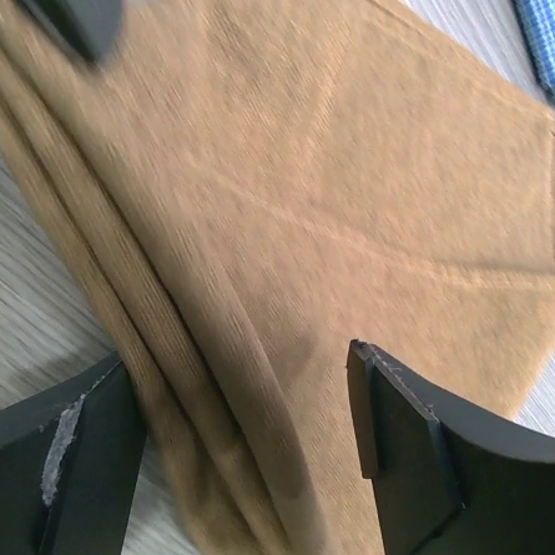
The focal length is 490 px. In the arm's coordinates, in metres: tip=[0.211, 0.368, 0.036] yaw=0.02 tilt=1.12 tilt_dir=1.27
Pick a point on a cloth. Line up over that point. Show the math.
Cloth: pixel (284, 180)
Where the gripper would land: (250, 357)
Gap right in the image ≈ 0.026 m
Gap up in the image ≈ 0.068 m
Image right, in the arm's axes = (cos(yaw), sin(yaw)) = (cos(0.02), sin(0.02)) = (1.000, 0.020)
Image up, in the arm's axes = (-sin(yaw), cos(yaw)) = (-0.020, 1.000)
Move = gap right × image right + gap up × image up = 0.026 × (1.000, 0.020) + 0.068 × (-0.020, 1.000) = (0.025, 0.069) m
New position = tip + move = (0.211, 0.368) + (0.025, 0.069) = (0.236, 0.437) m
Distance to move = √(0.025² + 0.069²) = 0.073 m
Lined up before the move (within 0.02 m)? 0.073 ≥ 0.02, so no
